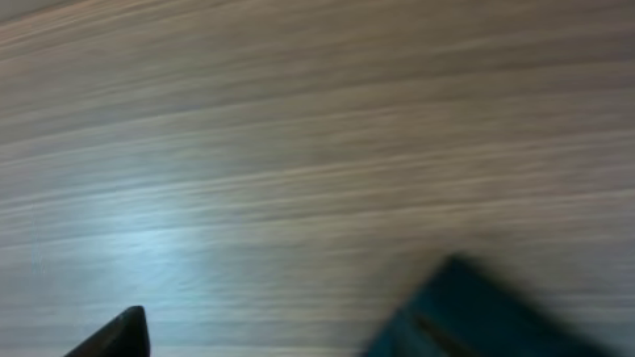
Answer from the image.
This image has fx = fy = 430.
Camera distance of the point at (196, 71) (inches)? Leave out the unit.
9.9
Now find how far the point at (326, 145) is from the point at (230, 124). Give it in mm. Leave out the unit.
58
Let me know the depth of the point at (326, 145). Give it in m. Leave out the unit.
0.228
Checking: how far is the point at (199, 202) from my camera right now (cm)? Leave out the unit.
23.8
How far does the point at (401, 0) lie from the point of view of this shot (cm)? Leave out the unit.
23.2
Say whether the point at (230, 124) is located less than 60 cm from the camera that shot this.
yes
